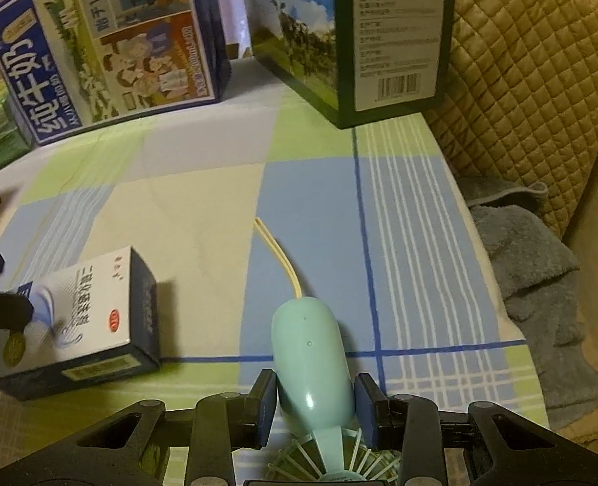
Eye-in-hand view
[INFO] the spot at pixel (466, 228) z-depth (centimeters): 24.1
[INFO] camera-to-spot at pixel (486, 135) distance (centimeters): 50.1
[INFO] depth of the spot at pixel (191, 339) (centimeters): 20.3
